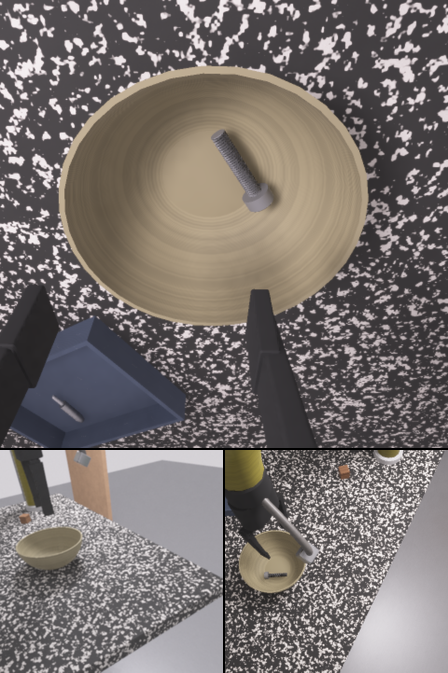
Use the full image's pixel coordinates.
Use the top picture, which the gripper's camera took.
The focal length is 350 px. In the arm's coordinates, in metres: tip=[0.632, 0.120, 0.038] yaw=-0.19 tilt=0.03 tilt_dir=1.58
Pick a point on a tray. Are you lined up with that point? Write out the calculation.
Tray: pixel (95, 391)
Where the gripper would land: (175, 161)
Offset right in the picture ~ -0.101 m
Offset up in the picture ~ -0.286 m
Picture right, in the arm's axes = (cos(yaw), sin(yaw)) = (cos(-0.19), sin(-0.19)) = (0.982, -0.189)
Picture up, in the arm's axes = (-sin(yaw), cos(yaw)) = (0.189, 0.982)
Move = offset right * picture right + offset up * picture up = -0.101 * (0.982, -0.189) + (-0.286) * (0.189, 0.982) = (-0.153, -0.262) m
Goal = tip + move = (0.632, 0.120) + (-0.153, -0.262) = (0.479, -0.142) m
Length of the move = sqrt((-0.153)**2 + (-0.262)**2) = 0.303 m
Lined up (within 0.02 m)? 0.303 >= 0.02, so no
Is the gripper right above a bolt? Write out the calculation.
Bolt: pixel (254, 191)
Where the gripper would land: (175, 161)
Offset right in the picture ~ 0.051 m
Offset up in the picture ~ -0.013 m
Picture right, in the arm's axes = (cos(yaw), sin(yaw)) = (cos(-0.19), sin(-0.19)) = (0.982, -0.189)
Picture up, in the arm's axes = (-sin(yaw), cos(yaw)) = (0.189, 0.982)
Move = offset right * picture right + offset up * picture up = 0.051 * (0.982, -0.189) + (-0.013) * (0.189, 0.982) = (0.048, -0.022) m
Goal = tip + move = (0.632, 0.120) + (0.048, -0.022) = (0.680, 0.098) m
Length of the move = sqrt(0.048**2 + (-0.022)**2) = 0.053 m
Lined up (within 0.02 m)? 0.053 >= 0.02, so no
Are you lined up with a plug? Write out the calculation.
Plug: pixel (69, 410)
Where the gripper would land: (175, 161)
Offset right in the picture ~ -0.135 m
Offset up in the picture ~ -0.316 m
Picture right, in the arm's axes = (cos(yaw), sin(yaw)) = (cos(-0.19), sin(-0.19)) = (0.982, -0.189)
Picture up, in the arm's axes = (-sin(yaw), cos(yaw)) = (0.189, 0.982)
Move = offset right * picture right + offset up * picture up = -0.135 * (0.982, -0.189) + (-0.316) * (0.189, 0.982) = (-0.192, -0.285) m
Goal = tip + move = (0.632, 0.120) + (-0.192, -0.285) = (0.440, -0.165) m
Length of the move = sqrt((-0.192)**2 + (-0.285)**2) = 0.344 m
Lined up (within 0.02 m)? 0.344 >= 0.02, so no
